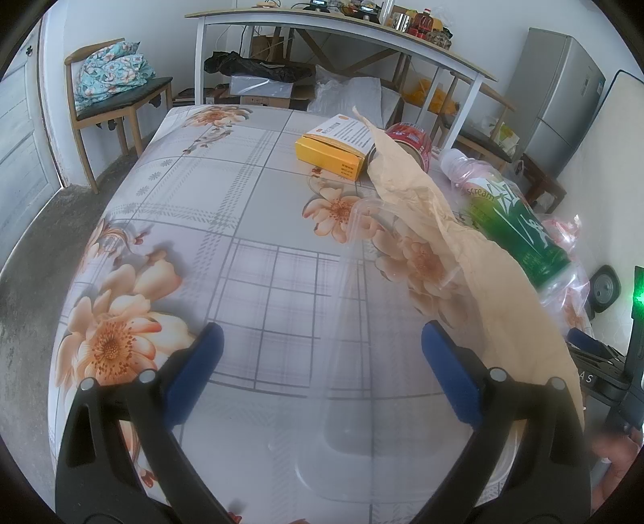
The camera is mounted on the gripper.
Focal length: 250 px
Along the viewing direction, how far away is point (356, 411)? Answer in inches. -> 4.5in.
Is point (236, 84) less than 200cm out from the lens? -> Yes.
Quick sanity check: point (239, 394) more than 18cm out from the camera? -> No.
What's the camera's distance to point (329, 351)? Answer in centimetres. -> 13.4cm from the camera.
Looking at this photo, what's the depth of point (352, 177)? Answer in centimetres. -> 24.7cm or so.
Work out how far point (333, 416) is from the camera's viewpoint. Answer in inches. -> It's 4.3in away.
